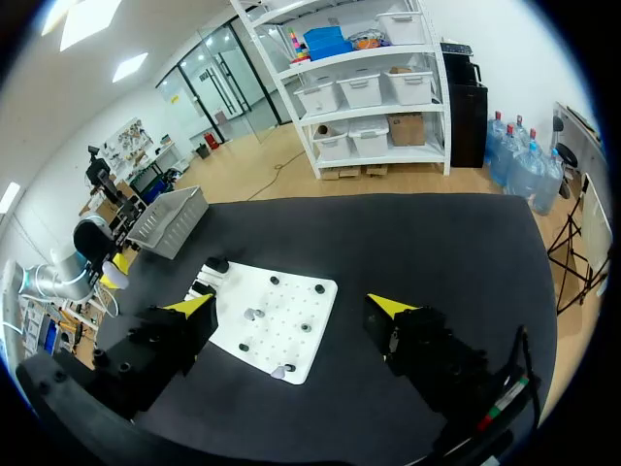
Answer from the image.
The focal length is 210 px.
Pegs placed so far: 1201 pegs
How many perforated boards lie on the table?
Just one.
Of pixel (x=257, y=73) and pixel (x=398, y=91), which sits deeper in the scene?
Pixel (x=257, y=73)
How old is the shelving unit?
The photo can't show how old the shelving unit is.
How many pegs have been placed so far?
1201 pegs
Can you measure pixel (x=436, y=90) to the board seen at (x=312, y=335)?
1731 mm
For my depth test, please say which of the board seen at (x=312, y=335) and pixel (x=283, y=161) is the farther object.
Pixel (x=283, y=161)
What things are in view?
There's a dark table with a white perforated board, two grippers with yellow parts, a grey basket, a shelf of bins, and large water bottles.
